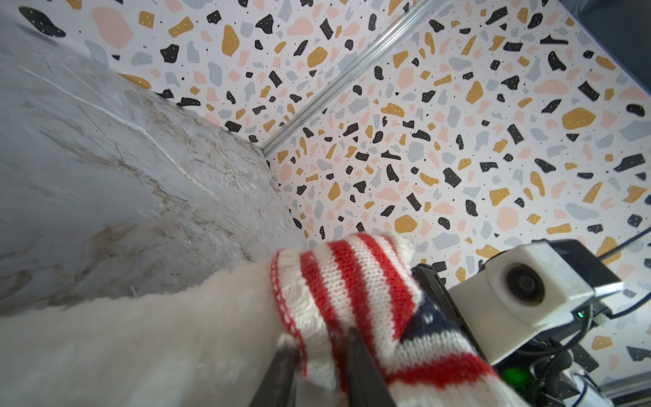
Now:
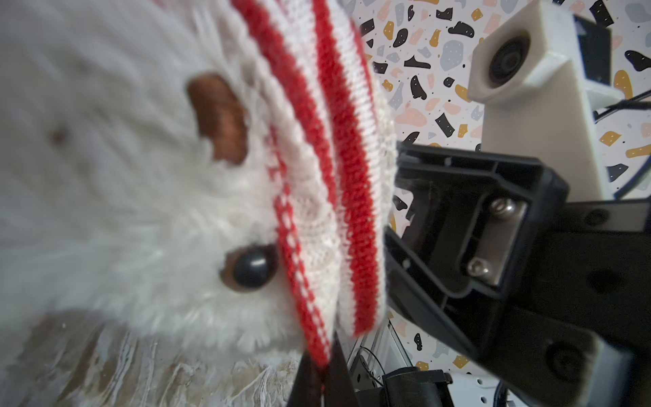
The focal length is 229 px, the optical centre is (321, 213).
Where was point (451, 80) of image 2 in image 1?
[416, 169]
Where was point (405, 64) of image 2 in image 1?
[382, 155]
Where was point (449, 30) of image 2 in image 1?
[412, 134]
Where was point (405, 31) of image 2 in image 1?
[381, 132]
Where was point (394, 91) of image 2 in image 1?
[374, 174]
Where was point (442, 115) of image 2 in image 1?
[412, 194]
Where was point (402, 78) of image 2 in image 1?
[380, 165]
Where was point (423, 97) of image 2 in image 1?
[396, 180]
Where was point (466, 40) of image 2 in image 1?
[425, 142]
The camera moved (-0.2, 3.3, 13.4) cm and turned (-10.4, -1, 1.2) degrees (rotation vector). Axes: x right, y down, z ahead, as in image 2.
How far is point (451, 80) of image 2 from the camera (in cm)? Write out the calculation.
Same point in image 1: (416, 169)
Lens distortion: small, but non-square pixels can throw off triangulation
Depth by eye ≈ 54.7 cm
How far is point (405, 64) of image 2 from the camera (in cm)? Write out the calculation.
Same point in image 1: (382, 155)
Lens distortion: small, but non-square pixels can throw off triangulation
Depth by eye ≈ 57.4 cm
